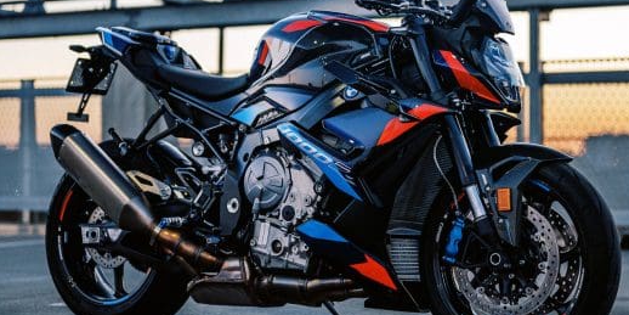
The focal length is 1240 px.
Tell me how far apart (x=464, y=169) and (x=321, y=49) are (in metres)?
0.91

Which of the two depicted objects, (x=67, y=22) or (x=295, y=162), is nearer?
(x=295, y=162)

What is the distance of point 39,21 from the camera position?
56.5 feet

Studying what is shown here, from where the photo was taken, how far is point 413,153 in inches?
193

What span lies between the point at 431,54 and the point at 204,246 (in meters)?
1.38

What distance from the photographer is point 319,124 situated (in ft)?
16.9

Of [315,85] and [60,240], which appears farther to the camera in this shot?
[60,240]

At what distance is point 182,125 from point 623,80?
8.79 m

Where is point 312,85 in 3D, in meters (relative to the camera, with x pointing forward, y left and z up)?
(5.22, 0.01, 0.30)

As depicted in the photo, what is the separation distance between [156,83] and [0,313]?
1.66 meters

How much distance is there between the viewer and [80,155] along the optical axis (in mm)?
5959

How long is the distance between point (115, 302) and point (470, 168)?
2105 millimetres

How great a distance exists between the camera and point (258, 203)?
5251 mm

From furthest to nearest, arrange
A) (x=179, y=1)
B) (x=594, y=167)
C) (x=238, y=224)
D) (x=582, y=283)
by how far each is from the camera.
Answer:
(x=179, y=1) > (x=594, y=167) > (x=238, y=224) > (x=582, y=283)

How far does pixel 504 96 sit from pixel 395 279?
827 mm

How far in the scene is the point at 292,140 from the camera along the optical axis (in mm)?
5143

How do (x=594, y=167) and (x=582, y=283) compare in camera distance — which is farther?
(x=594, y=167)

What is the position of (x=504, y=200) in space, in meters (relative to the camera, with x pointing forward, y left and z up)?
(4.57, -0.70, -0.16)

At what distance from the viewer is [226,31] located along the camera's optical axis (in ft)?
53.4

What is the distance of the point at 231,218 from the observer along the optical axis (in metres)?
5.38

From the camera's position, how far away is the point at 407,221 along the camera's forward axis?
4916 mm

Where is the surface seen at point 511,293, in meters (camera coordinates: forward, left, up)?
(4.63, -0.73, -0.51)

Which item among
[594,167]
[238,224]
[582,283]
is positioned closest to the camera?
[582,283]
